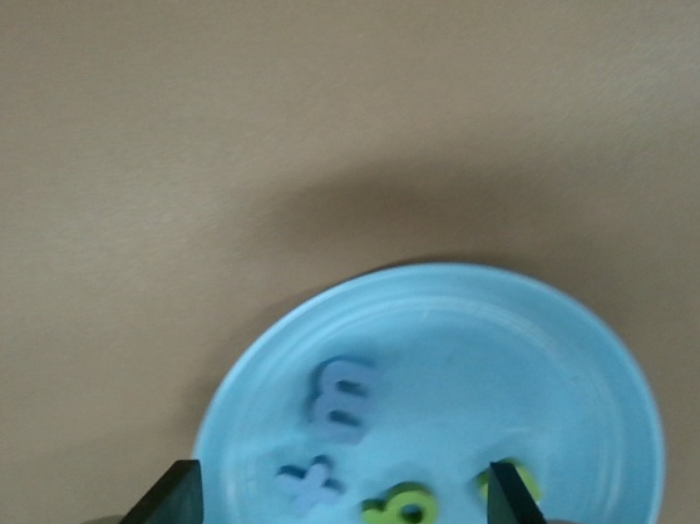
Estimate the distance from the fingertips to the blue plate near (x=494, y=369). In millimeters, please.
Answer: About 90mm
